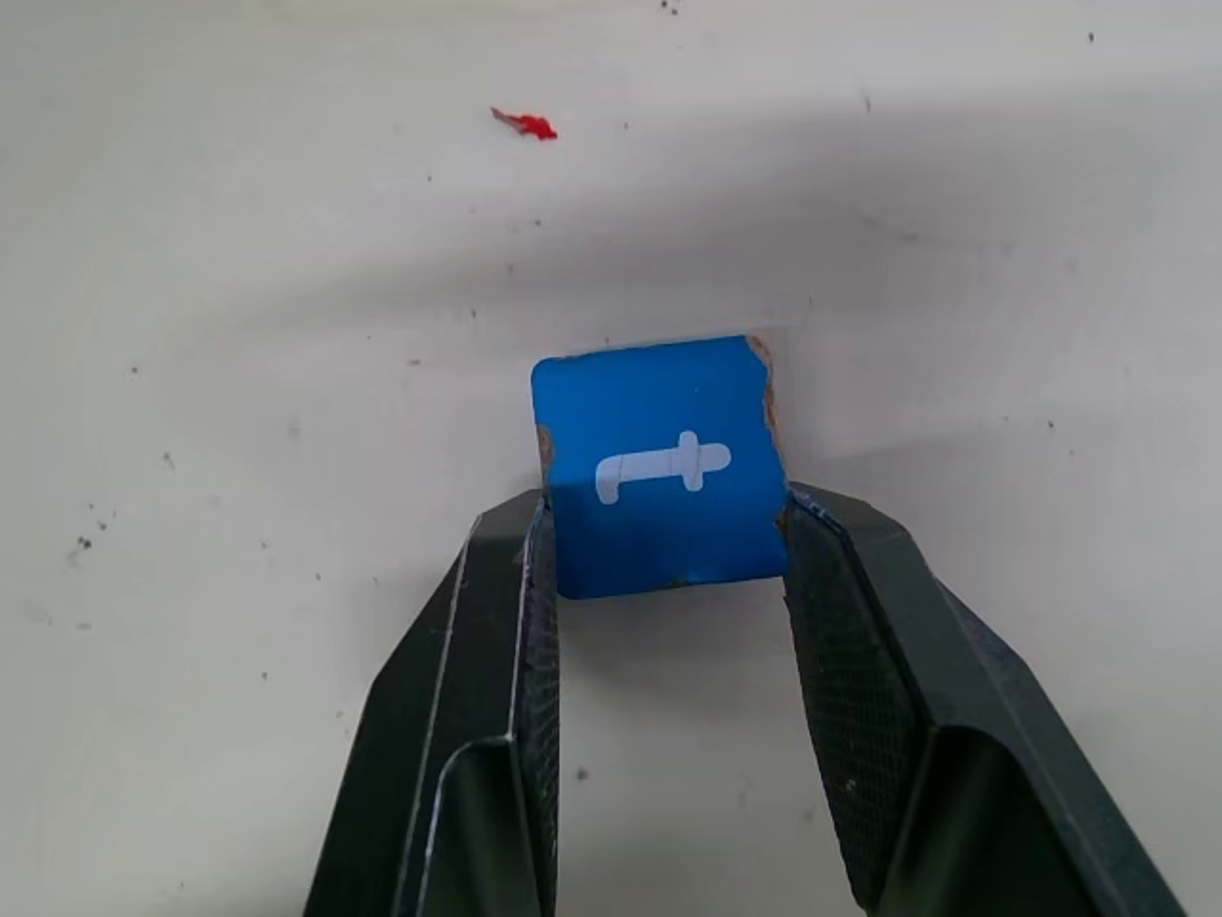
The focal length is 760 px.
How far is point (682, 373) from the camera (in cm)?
9.7
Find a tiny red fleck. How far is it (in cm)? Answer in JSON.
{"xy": [531, 125], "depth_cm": 11.6}
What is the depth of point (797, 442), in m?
0.11
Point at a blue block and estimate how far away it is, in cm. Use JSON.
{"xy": [663, 476], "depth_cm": 9.5}
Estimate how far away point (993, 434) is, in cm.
11.4
